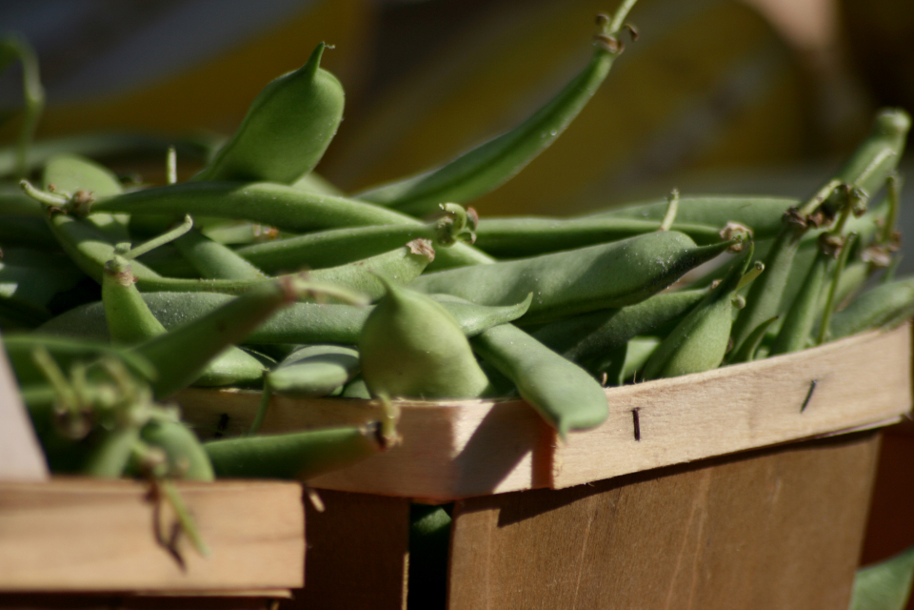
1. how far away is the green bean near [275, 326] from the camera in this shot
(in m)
About 0.285 m
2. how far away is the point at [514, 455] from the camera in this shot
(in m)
About 0.262 m
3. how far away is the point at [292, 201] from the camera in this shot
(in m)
About 0.323 m
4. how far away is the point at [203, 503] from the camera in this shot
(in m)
About 0.220 m
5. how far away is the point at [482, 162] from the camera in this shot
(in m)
About 0.339 m
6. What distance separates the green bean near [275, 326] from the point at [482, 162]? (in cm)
About 9.1 cm
